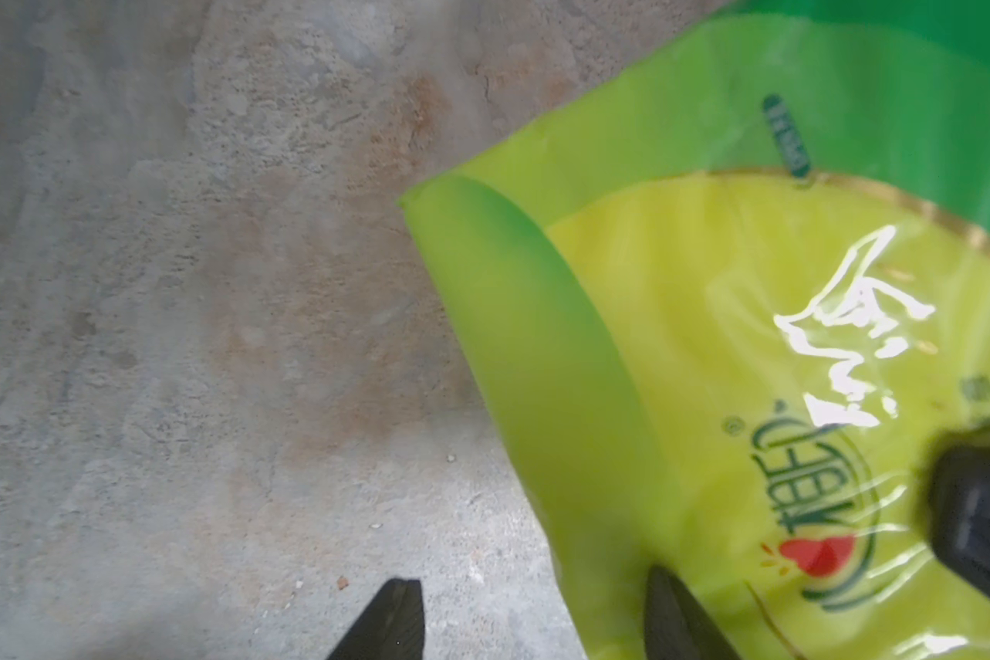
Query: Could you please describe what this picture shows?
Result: A shiny green and yellow plastic package with a red heart in its logo lies near dark gripper fingers, above a worn grey surface with brownish stains.
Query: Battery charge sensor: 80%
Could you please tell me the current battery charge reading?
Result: It is 80%.
Query: Describe the move, relative to the hand, that would put the fingertips at the pack at pixel (738,340).
Result: right 33 mm, up 44 mm, forward 10 mm
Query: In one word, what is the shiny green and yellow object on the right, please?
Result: Package
